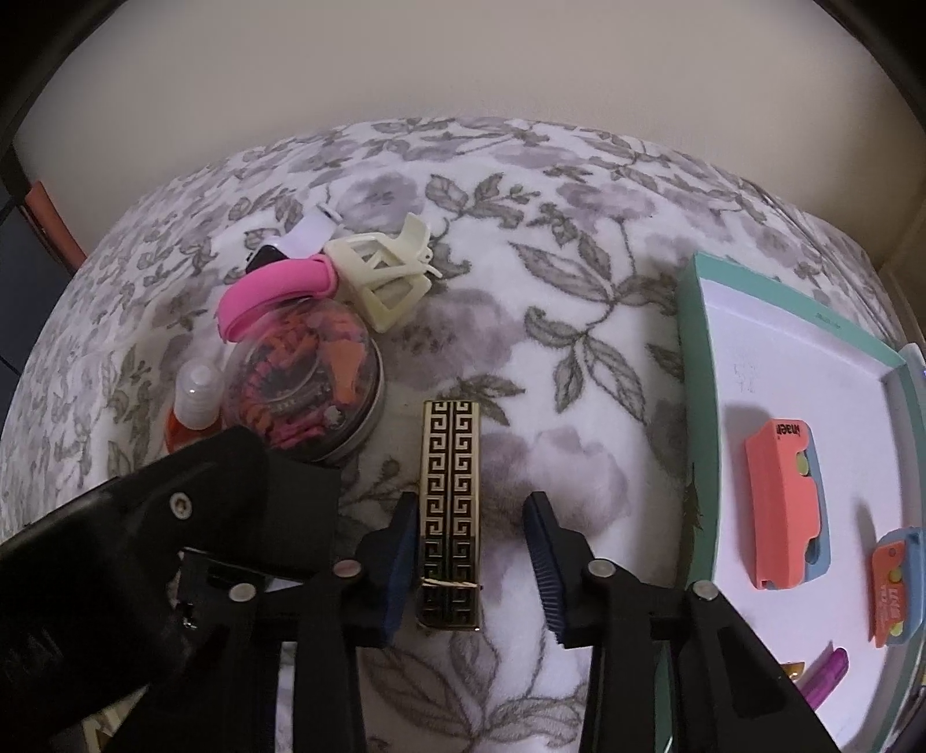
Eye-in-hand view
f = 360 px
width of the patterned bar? 1.9 cm
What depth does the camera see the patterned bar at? 10.6 cm
